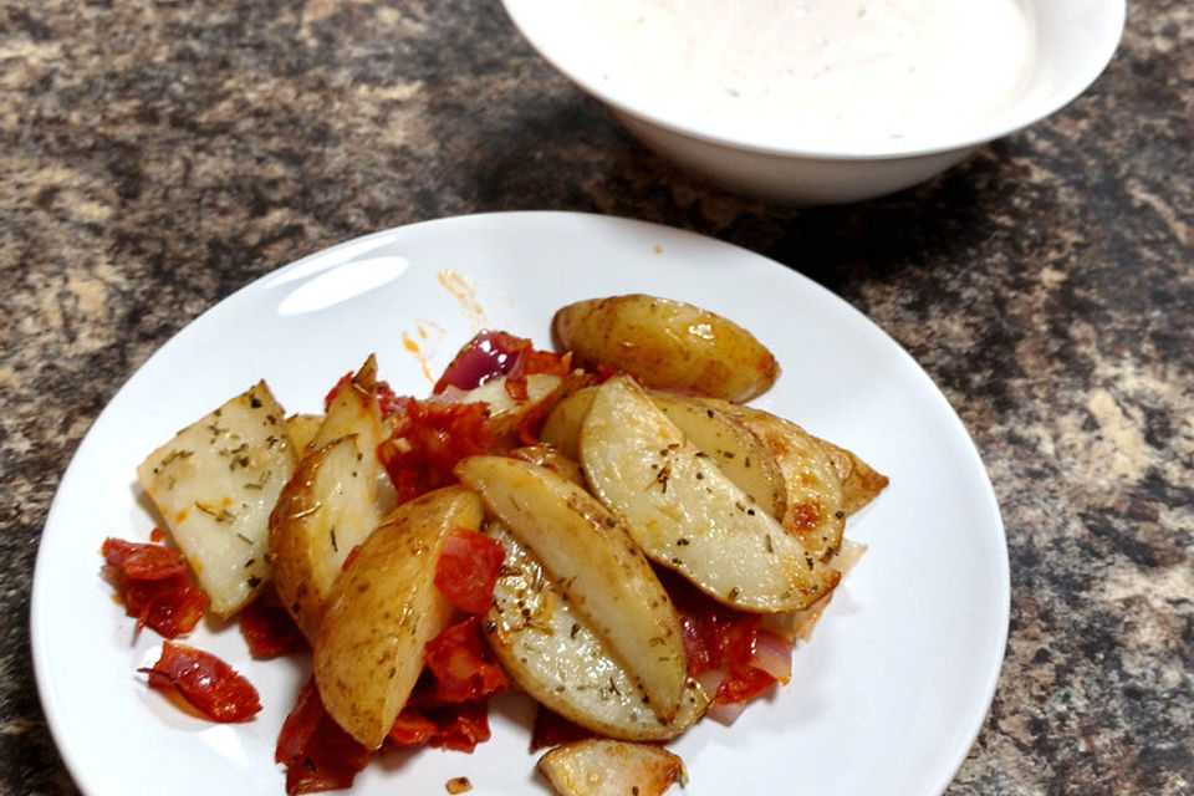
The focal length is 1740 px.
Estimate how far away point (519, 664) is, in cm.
40.2
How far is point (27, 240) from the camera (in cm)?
57.5
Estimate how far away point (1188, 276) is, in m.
0.582
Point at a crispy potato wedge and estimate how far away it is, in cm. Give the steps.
Position in the image: (330, 501)
Edges: (295, 621), (372, 357)
Apparent span = sqrt((372 - 295)^2 + (621 - 357)^2) = 275 px
Real span: about 6.5 cm
Depth = focal length * real span / apparent span = 1740 * 6.5 / 275 = 41.1 cm
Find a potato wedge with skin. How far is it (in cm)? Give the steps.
Position in the image: (590, 569)
Edges: (495, 457), (684, 683)
Apparent span = sqrt((684 - 495)^2 + (683 - 457)^2) = 295 px
Real span: about 6.8 cm
Depth = focal length * real span / apparent span = 1740 * 6.8 / 295 = 40.1 cm
